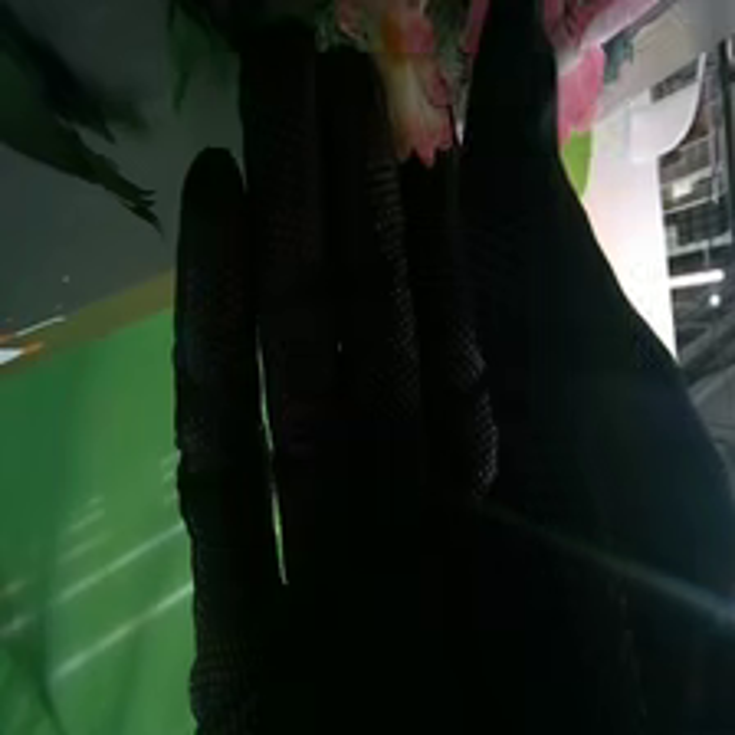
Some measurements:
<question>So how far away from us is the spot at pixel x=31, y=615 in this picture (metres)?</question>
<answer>0.96 metres.</answer>
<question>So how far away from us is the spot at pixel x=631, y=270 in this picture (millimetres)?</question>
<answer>2549 millimetres.</answer>
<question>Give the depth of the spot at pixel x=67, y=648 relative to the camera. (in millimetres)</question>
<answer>991 millimetres.</answer>
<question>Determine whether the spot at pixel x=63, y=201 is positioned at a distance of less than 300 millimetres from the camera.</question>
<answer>Yes.</answer>
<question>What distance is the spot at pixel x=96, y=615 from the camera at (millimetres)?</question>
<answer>1015 millimetres.</answer>
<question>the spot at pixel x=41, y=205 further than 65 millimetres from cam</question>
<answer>Yes.</answer>
